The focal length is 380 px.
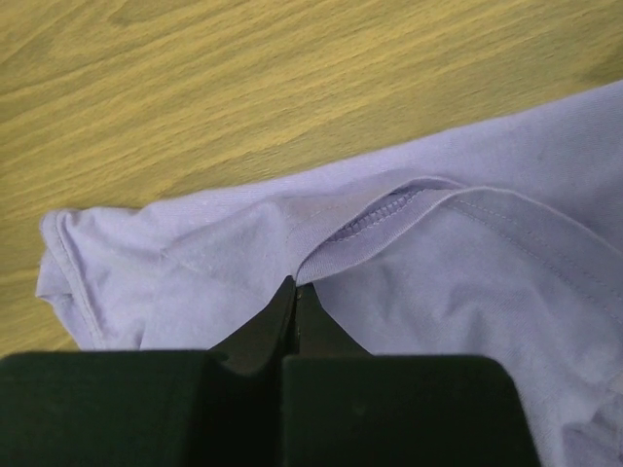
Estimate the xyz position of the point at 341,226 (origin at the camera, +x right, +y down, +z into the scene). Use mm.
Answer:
(10, -5, 146)

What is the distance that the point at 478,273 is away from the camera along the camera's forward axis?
145mm

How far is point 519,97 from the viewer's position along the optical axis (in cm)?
14.4

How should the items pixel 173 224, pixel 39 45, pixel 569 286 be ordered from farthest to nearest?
1. pixel 39 45
2. pixel 173 224
3. pixel 569 286

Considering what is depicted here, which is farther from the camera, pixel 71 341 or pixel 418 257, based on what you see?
pixel 71 341

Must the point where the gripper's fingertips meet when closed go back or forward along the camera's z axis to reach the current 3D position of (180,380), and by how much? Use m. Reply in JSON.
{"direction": "back", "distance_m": 0.117}

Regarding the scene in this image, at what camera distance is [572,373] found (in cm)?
13.5

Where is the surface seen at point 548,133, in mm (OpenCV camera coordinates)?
(84, -38, 135)

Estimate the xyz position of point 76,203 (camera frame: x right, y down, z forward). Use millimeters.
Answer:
(-131, -19, 208)

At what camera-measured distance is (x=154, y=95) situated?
7.46 inches

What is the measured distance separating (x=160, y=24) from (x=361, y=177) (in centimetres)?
12.8

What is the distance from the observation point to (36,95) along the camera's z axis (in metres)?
0.211

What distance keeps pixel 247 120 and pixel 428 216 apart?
9.3 centimetres

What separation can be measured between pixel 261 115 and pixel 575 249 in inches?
5.40

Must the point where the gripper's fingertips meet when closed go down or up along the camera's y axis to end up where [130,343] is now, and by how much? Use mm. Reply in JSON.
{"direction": "down", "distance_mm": 37}

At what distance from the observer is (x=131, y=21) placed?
19.0 cm

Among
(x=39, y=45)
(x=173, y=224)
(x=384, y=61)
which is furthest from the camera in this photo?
(x=39, y=45)

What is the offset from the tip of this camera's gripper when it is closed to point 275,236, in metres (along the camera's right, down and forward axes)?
(-0.010, -0.017, 0.013)

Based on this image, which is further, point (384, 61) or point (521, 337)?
point (384, 61)

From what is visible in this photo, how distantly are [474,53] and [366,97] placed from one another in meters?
0.044

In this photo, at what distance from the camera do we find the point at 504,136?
13.9 cm

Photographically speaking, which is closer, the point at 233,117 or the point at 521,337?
the point at 521,337

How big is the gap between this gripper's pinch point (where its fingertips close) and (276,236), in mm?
23

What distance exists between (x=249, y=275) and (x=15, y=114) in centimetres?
17.4

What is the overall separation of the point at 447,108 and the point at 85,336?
0.210 m

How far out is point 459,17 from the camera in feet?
0.485

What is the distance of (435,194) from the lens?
0.471 ft
